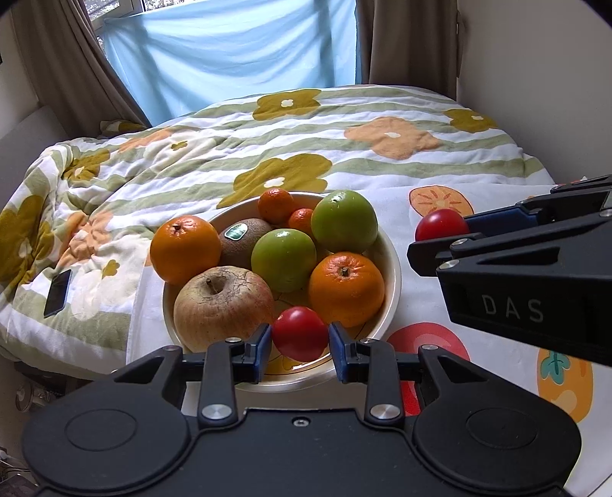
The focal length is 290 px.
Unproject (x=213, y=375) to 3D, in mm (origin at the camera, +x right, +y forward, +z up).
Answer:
(-27, 79, -33)

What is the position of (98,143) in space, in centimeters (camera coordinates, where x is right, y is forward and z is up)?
(-93.1, 97.6, 56.0)

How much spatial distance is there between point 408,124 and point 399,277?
0.804 m

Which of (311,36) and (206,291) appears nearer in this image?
(206,291)

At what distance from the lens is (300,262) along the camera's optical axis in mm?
215

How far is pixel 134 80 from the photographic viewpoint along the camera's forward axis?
3.527ft

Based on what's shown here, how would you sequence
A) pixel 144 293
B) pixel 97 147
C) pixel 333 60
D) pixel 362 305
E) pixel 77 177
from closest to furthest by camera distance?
1. pixel 362 305
2. pixel 144 293
3. pixel 77 177
4. pixel 97 147
5. pixel 333 60

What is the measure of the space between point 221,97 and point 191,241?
1396 mm

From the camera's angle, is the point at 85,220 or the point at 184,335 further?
the point at 85,220

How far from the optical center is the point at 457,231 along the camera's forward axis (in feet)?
0.425

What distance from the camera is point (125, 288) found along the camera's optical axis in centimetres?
50.7

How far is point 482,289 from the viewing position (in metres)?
0.069

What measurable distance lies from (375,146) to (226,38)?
1014mm

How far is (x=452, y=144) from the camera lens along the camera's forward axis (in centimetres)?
72.5

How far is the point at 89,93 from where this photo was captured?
976mm

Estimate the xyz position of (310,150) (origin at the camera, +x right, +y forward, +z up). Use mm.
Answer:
(26, 731, 312)

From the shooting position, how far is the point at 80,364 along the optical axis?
1.451 feet

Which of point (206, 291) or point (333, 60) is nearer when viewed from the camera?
point (206, 291)

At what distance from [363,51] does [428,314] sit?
1408 millimetres

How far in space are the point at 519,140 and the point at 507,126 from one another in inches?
3.47

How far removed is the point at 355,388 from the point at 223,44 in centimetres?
151.3

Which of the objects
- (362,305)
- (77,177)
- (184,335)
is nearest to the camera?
(184,335)

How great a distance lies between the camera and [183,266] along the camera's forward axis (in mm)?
202
